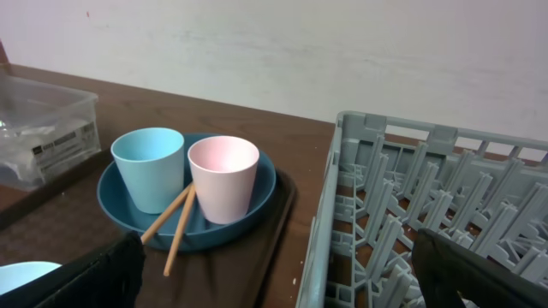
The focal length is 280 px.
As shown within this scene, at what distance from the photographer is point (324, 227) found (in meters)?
0.189

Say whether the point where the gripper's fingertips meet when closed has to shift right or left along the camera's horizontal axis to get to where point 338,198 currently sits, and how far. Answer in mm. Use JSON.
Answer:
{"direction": "right", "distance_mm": 87}

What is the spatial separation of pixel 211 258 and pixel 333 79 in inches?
16.54

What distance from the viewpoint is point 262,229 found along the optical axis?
1.060 feet

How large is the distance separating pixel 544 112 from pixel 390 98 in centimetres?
25.0

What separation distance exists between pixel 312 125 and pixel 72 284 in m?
0.546

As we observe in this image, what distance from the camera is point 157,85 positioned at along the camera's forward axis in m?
0.697

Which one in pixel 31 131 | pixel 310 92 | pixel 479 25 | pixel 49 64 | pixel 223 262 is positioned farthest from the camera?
pixel 49 64

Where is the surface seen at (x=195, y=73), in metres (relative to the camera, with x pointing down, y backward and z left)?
(-0.187, -0.649, 0.177)

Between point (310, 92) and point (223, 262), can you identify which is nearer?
point (223, 262)

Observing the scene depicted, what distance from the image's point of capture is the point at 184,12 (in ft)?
1.929

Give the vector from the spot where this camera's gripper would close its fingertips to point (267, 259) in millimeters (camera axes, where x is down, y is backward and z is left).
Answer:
(75, -190, 4)

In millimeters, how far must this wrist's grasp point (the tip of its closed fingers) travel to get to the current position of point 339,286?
188

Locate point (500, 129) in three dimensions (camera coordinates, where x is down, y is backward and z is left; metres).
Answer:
(-0.043, -0.510, -0.425)

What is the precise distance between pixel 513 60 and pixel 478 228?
1.003ft

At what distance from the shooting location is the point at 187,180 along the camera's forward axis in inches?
13.55

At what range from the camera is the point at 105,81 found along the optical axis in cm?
74.3

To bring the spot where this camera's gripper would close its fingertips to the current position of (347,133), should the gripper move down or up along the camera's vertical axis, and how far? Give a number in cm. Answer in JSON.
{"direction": "up", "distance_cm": 6.2}

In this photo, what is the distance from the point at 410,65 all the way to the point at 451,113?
0.123 meters

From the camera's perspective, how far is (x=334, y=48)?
53.2cm

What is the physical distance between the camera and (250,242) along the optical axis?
30.6 centimetres

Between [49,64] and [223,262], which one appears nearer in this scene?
[223,262]

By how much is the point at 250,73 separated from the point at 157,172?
1.259 ft

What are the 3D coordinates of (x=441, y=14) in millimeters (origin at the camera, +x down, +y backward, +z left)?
(-230, -456, -282)

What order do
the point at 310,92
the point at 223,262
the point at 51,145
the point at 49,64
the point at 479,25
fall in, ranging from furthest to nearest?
1. the point at 49,64
2. the point at 310,92
3. the point at 479,25
4. the point at 51,145
5. the point at 223,262

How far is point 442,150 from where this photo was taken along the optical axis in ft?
1.230

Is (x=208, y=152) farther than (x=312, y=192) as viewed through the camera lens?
No
